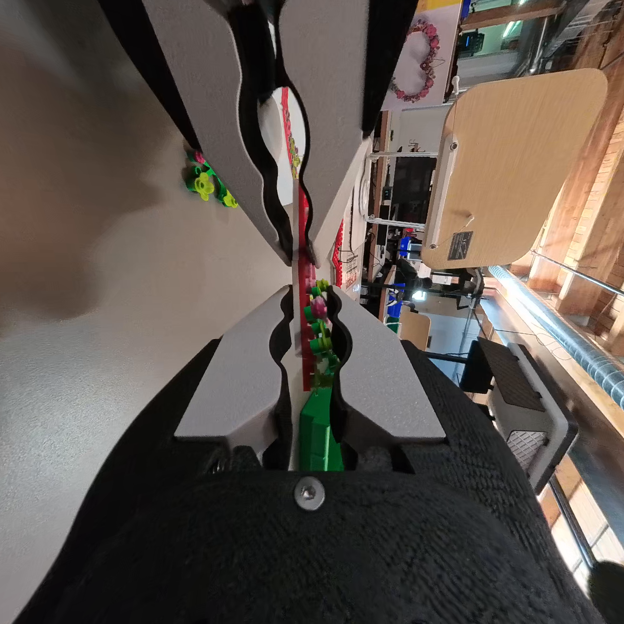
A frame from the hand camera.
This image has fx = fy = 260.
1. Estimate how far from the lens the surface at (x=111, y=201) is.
11.8 centimetres.
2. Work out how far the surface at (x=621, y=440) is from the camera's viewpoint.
229.3 centimetres.
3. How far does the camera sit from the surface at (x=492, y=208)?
53.2 centimetres.
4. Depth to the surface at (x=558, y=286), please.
474.6 centimetres.
